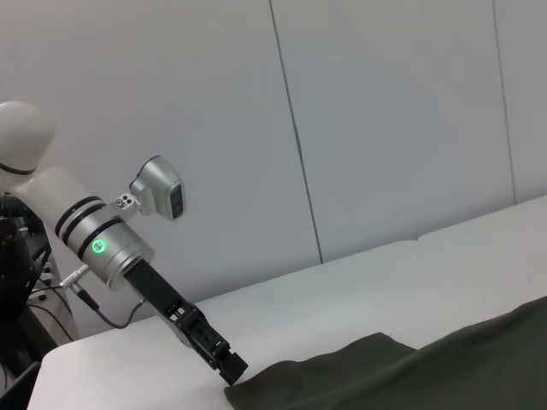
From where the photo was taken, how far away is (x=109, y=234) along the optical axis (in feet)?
1.648

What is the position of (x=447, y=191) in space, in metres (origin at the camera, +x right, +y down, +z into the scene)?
(0.297, -0.027, 0.916)

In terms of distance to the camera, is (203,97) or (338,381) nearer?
(338,381)

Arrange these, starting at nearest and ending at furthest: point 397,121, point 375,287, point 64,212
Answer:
1. point 64,212
2. point 375,287
3. point 397,121

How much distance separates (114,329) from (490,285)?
527 millimetres

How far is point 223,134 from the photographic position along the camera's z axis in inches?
31.19

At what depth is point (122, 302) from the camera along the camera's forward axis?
2.642 ft

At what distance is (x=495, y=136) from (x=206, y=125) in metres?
0.509

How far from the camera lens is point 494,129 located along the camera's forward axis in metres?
0.917

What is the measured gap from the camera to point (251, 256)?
843mm

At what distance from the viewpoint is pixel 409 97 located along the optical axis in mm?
863

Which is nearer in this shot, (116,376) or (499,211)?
(116,376)

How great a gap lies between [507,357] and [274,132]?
1.541 feet

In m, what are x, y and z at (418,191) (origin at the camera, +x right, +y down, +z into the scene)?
(0.243, -0.027, 0.901)

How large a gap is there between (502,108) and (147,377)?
2.380 feet

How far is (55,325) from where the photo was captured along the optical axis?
86.03 inches

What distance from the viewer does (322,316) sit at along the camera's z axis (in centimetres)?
66.2

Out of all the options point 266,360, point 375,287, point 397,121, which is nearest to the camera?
point 266,360

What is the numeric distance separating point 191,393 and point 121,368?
0.449 ft

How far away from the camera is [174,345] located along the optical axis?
0.675 m

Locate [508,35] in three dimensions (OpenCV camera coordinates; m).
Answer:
(0.392, -0.293, 0.891)

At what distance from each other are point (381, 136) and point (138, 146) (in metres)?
0.392

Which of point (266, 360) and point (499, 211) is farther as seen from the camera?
point (499, 211)
